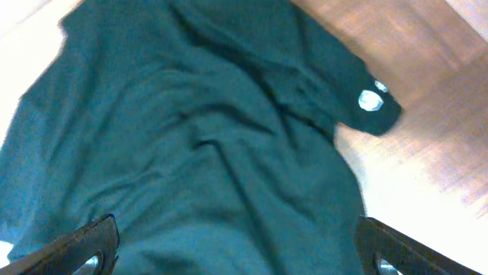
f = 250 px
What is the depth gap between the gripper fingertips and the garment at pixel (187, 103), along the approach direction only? 20.6 cm.
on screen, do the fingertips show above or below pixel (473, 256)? Above.
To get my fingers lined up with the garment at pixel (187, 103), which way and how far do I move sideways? Left: 6.5 cm.
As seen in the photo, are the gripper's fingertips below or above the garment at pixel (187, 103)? Below.
